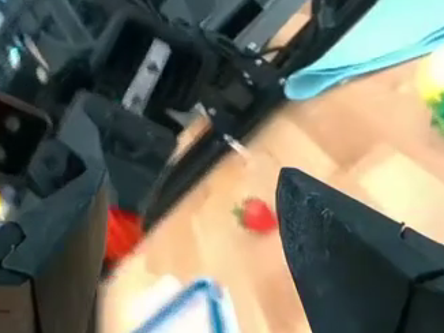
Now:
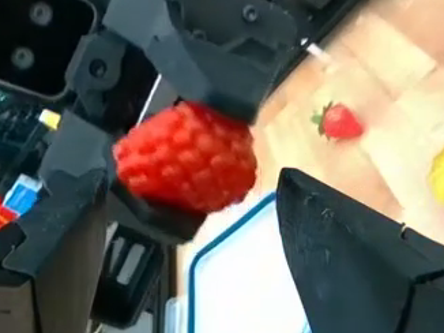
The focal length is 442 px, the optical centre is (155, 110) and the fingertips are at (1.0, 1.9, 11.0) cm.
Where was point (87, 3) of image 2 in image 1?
[46, 120]
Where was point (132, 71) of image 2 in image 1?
[73, 166]
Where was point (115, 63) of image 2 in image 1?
[62, 160]
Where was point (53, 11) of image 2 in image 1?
[20, 122]
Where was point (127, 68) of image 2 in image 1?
[70, 164]
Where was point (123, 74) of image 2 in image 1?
[68, 168]
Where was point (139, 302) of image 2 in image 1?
out of view
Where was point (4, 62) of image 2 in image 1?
out of view
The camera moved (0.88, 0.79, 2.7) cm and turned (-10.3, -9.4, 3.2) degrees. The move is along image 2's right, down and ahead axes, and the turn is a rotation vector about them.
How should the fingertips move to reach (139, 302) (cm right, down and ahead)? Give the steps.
Same point in image 1: out of view, so can't triangulate
Depth ≈ 17.6 cm
Right of the camera = (x - centre x) × depth / focal length = (139 - 155) × 17.6 / 442 = -0.6 cm
Down from the camera = (y - centre y) × depth / focal length = (302 - 110) × 17.6 / 442 = 7.6 cm
Offset = (right, down, depth) - fingertips = (-0.6, 7.6, 17.6) - (1.0, 1.9, 11.0) = (-1.6, 5.7, 6.6) cm
Is that point where the fingertips would close? no
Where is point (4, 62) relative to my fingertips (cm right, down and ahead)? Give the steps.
Same point in image 1: out of view, so can't triangulate
Depth ≈ 16.6 cm
Right of the camera = (x - centre x) × depth / focal length = (4 - 155) × 16.6 / 442 = -5.7 cm
Down from the camera = (y - centre y) × depth / focal length = (62 - 110) × 16.6 / 442 = -1.8 cm
Offset = (right, down, depth) - fingertips = (-5.7, -1.8, 16.6) - (1.0, 1.9, 11.0) = (-6.7, -3.7, 5.6) cm
Is that point where the fingertips would close? no
